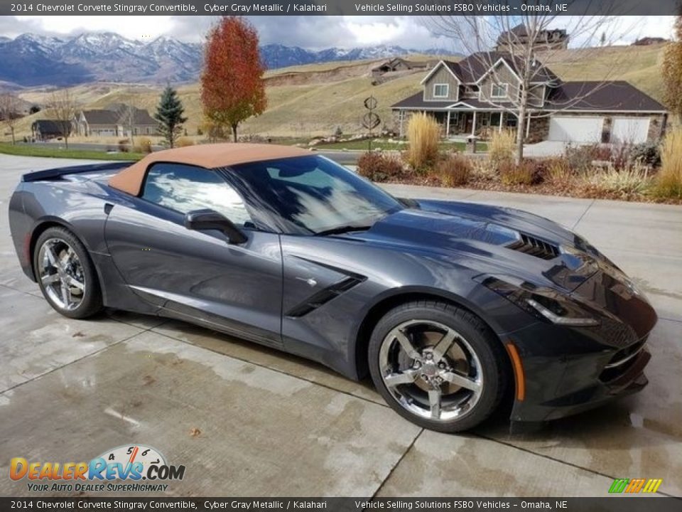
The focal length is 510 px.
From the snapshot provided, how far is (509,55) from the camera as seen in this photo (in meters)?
12.3

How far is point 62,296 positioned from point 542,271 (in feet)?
11.3

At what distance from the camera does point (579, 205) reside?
28.4ft

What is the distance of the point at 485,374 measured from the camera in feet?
7.72

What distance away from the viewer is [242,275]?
296cm

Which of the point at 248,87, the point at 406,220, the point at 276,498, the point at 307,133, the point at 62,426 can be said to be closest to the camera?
the point at 276,498

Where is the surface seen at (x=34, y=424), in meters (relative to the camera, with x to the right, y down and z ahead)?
(-1.57, 0.87, 2.60)

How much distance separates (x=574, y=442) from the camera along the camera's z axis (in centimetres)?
247

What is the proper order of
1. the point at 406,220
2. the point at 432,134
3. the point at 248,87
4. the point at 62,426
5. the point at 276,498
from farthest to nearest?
1. the point at 248,87
2. the point at 432,134
3. the point at 406,220
4. the point at 62,426
5. the point at 276,498

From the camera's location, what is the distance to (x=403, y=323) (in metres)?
2.50

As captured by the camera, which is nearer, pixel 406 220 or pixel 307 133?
pixel 406 220

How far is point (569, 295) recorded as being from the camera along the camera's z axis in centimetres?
239

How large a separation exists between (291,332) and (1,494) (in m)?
1.48

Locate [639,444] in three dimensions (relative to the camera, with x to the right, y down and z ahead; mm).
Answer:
(1443, 907, 2447)

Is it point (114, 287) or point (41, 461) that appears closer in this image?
point (41, 461)

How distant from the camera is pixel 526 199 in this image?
938 centimetres

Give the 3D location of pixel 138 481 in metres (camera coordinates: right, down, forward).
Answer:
(-0.89, 0.99, 2.23)

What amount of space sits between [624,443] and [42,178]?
14.4 ft

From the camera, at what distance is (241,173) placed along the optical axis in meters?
3.19

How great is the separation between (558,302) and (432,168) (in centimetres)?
980

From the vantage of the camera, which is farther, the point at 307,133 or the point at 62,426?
the point at 307,133

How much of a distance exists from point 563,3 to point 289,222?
10283 mm

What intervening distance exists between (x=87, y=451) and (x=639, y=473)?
2527 mm
